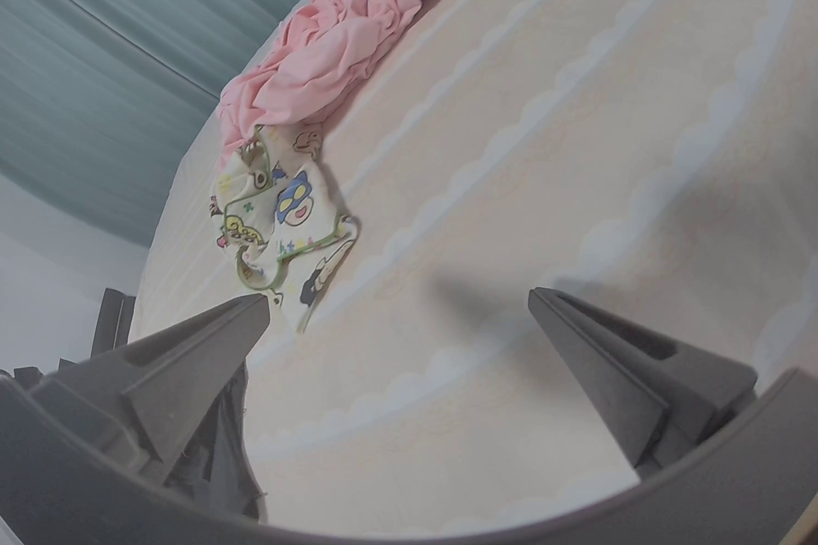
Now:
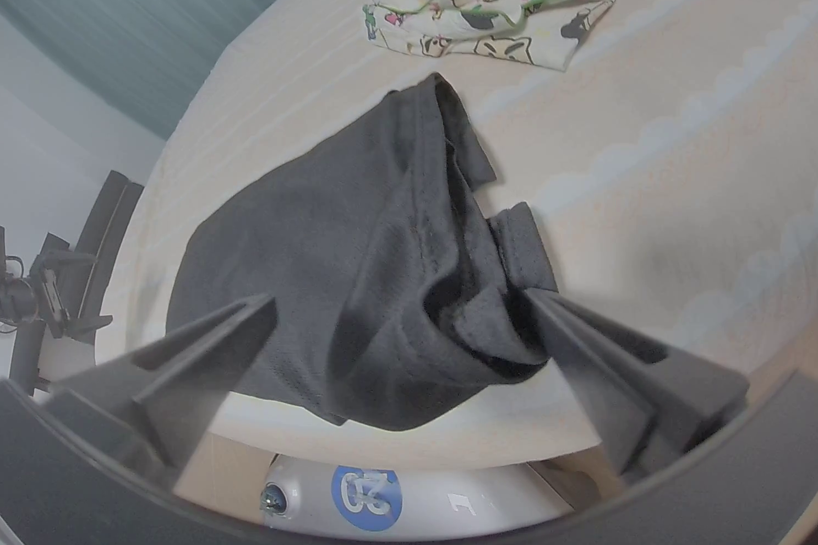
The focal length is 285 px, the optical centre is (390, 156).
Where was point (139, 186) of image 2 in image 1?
[133, 298]
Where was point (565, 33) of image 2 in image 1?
[303, 294]
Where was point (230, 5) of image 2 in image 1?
[179, 117]
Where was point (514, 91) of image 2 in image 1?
[279, 342]
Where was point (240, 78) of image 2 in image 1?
[181, 224]
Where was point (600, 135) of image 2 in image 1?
[307, 406]
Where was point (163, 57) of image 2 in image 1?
[130, 175]
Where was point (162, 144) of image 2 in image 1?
[150, 253]
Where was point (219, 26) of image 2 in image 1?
[174, 138]
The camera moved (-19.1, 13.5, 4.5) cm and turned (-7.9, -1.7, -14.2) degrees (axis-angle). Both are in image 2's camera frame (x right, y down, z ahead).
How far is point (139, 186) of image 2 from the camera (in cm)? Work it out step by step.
Same point in image 1: (133, 298)
Lens distortion: too large to triangulate
Depth by eye: about 172.9 cm
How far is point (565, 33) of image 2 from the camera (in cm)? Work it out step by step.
Same point in image 1: (303, 294)
Lens distortion: too large to triangulate
Depth by eye: about 15.9 cm
